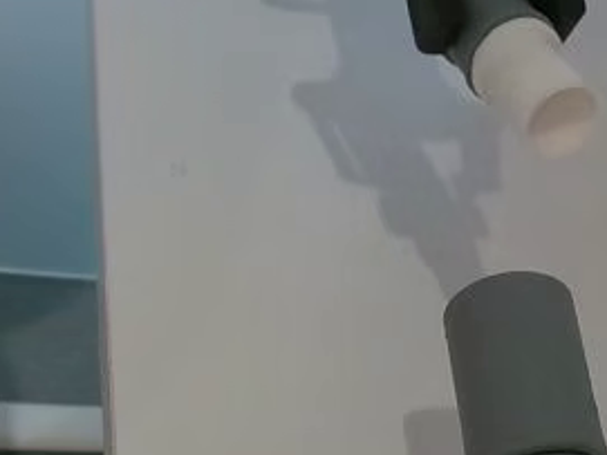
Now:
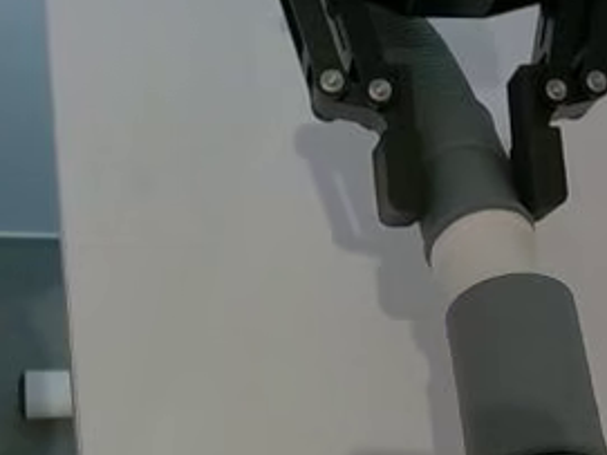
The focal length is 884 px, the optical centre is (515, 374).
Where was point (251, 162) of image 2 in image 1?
[266, 166]
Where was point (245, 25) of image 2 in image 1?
[265, 49]
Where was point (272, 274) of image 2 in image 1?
[280, 263]
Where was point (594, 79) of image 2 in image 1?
moved
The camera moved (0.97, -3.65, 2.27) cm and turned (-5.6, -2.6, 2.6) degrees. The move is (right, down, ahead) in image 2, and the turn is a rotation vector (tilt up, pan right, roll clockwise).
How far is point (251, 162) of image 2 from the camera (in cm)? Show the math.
Match in image 1: (266, 166)
Lens distortion: small
With the camera's turn undone = (266, 166) rotated by (5.6, 2.6, -2.6) degrees = (291, 86)
Disparity in y = 86 - 162 = -76 px
Pixels from centre = 86 - 374 = -288 px
Depth = (focal length × move down - pixels from centre × move ahead) / disparity = (884 × (-3.65) - (-288) × 2.27) / (-76) = (-3226.6 - (-653.76)) / (-76) = -2572.84 / (-76) = 33.9 cm
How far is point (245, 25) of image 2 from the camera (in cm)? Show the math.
Match in image 1: (265, 49)
Lens distortion: small
With the camera's turn undone = (265, 49) rotated by (5.6, 2.6, -2.6) degrees = (282, -37)
Disparity in y = -37 - 25 = -62 px
Pixels from centre = -37 - 374 = -411 px
Depth = (focal length × move down - pixels from centre × move ahead) / disparity = (884 × (-3.65) - (-411) × 2.27) / (-62) = (-3226.6 - (-932.97)) / (-62) = -2293.63 / (-62) = 37.0 cm
